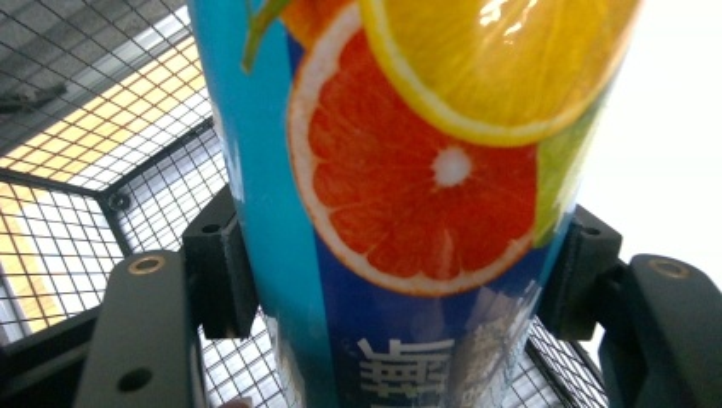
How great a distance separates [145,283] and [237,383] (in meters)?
0.209

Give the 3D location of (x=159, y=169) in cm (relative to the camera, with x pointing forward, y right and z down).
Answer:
(27.5, -15.1, -2.6)

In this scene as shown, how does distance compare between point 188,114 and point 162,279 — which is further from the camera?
point 188,114

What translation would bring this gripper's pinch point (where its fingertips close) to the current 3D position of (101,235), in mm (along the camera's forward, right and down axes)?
(159, -193, 27)

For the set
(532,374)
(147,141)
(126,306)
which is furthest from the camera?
(147,141)

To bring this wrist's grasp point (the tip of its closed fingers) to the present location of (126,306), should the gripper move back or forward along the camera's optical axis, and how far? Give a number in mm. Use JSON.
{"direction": "back", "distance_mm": 46}

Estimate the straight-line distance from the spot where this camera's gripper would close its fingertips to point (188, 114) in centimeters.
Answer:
21.8

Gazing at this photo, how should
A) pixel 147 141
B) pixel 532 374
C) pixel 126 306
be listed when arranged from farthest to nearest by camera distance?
pixel 147 141
pixel 532 374
pixel 126 306

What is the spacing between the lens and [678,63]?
261 millimetres

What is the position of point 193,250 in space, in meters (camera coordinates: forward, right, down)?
(0.075, -0.034, 0.009)

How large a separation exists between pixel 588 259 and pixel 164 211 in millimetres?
279

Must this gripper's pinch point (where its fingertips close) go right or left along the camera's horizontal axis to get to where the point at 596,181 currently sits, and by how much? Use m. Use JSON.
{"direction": "right", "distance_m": 0.157}

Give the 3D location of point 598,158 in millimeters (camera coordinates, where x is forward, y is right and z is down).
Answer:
(254, 164, -32)

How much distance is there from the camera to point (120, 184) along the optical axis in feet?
0.901

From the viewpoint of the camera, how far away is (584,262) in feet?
0.248

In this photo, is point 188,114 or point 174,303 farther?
point 188,114

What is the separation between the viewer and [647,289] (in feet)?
0.214

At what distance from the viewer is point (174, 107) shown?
0.877 ft

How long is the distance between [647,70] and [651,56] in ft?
0.036

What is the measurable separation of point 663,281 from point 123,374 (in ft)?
0.294

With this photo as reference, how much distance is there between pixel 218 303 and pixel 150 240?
232 millimetres

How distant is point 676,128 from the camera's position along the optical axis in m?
0.254

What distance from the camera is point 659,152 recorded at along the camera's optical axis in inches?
9.93

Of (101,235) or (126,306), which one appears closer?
(126,306)

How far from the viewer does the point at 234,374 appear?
0.800 ft

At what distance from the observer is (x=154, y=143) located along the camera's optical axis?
0.271m

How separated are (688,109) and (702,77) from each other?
2.6cm
